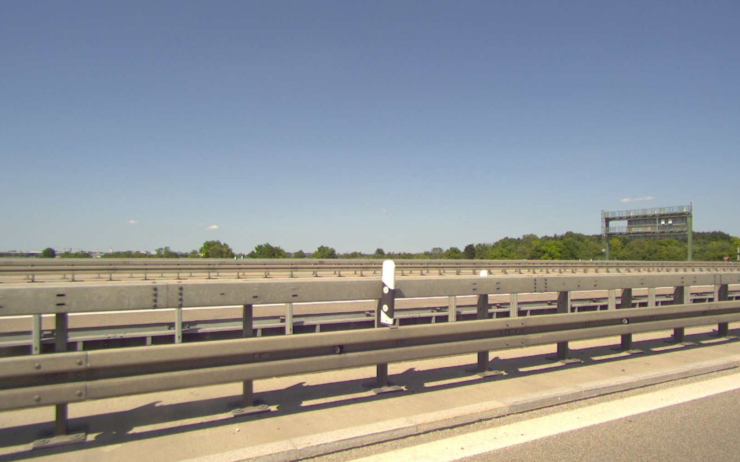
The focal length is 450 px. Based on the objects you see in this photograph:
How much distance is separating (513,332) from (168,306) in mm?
3419

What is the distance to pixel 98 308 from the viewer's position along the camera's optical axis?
3093 mm

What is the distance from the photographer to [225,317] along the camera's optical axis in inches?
229

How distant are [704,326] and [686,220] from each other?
83.8 metres

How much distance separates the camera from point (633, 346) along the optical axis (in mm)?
6352

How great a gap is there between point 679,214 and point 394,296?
91296 millimetres

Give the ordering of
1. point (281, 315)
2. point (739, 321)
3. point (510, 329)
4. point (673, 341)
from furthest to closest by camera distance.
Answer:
point (739, 321) > point (673, 341) > point (281, 315) > point (510, 329)

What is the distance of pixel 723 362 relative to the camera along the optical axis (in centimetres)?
580

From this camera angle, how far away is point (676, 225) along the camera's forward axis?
77199mm

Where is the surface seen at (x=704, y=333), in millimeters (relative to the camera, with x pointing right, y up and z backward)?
(5597, -1661, -7573)

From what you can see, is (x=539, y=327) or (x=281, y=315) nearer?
(x=539, y=327)

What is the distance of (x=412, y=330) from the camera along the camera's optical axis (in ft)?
30.4

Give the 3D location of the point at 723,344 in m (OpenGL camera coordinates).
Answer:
(5.25, -1.63, -6.72)

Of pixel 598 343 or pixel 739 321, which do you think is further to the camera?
pixel 739 321

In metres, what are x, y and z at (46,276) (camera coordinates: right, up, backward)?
(-13.54, -1.85, -18.57)

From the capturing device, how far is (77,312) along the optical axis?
303 cm

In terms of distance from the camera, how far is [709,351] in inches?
246

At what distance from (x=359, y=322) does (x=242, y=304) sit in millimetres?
3113

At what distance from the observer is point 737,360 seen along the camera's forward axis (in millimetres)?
6076

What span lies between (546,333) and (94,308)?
4335mm

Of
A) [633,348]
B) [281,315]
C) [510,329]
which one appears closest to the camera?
[510,329]

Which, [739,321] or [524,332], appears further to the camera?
[739,321]

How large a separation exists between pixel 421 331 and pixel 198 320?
4843 mm
